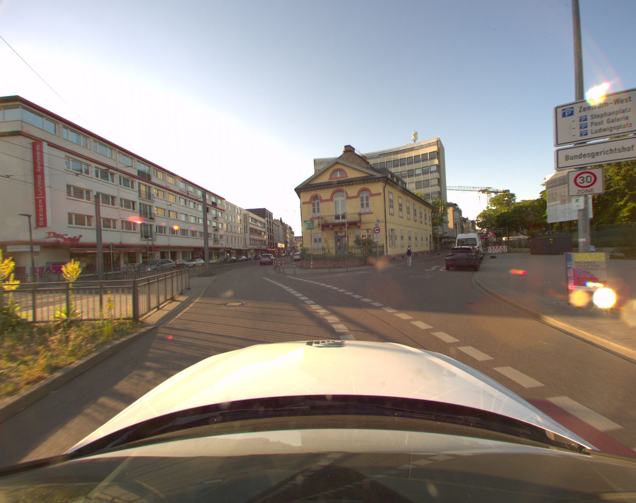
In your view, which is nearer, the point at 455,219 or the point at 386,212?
the point at 386,212

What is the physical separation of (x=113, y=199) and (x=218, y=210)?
92.0 ft

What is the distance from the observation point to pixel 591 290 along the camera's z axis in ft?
22.9

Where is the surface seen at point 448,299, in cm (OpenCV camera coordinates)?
(362, 139, 682)

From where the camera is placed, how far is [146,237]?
3399cm

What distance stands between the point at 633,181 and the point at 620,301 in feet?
116

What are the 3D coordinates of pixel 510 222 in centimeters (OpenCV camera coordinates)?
(6059, -889, 7675)

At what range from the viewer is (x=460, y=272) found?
12809mm

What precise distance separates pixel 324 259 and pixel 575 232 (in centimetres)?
2826

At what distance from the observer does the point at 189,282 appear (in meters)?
10.6

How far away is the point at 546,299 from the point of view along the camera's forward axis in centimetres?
607

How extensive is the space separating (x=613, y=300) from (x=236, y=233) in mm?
69731

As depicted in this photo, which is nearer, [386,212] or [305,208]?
[386,212]

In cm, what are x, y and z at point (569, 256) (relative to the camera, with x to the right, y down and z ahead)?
(2046, 53, 1973)

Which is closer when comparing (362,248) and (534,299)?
(534,299)

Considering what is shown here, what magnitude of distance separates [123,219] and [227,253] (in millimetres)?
31133

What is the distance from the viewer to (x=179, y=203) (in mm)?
42652

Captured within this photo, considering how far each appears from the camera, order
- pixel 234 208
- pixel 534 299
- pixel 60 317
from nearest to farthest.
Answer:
pixel 60 317 < pixel 534 299 < pixel 234 208

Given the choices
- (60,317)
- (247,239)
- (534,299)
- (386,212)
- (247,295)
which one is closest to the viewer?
(60,317)

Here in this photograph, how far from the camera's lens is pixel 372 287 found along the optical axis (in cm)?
916

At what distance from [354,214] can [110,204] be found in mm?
29454

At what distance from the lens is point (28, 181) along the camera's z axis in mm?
20837

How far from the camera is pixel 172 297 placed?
7.91 metres
